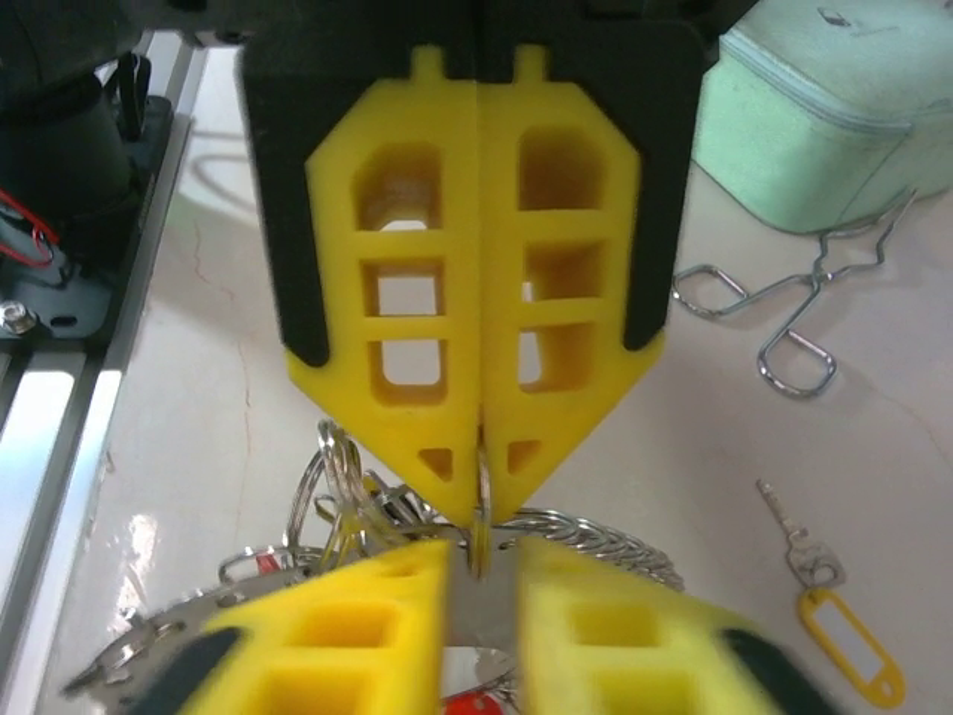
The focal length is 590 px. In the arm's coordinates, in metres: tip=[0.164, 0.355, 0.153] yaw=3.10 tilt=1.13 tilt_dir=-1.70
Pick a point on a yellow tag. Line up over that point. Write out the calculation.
Yellow tag: at (846, 644)
Spot straight below the gripper: (481, 567)
Gap right in the picture ≈ 0.179 m
Gap up in the picture ≈ 0.023 m (measured in the arm's xy plane; from this camera angle, the point appears below the landing spot)
Picture right, in the arm's axes = (cos(yaw), sin(yaw)) = (cos(3.10), sin(3.10)) = (-0.999, 0.042)
Picture up, in the arm's axes = (-sin(yaw), cos(yaw)) = (-0.042, -0.999)
Move = gap right × picture right + gap up × picture up = 0.179 × (-0.999, 0.042) + 0.023 × (-0.042, -0.999) = (-0.180, -0.015) m
Target = tip + move = (0.164, 0.355) + (-0.180, -0.015) = (-0.016, 0.340) m
Distance to move = √((-0.180)² + (-0.015)²) = 0.181 m
Lined up before the move (within 0.02 m)? 0.181 ≥ 0.02, so no
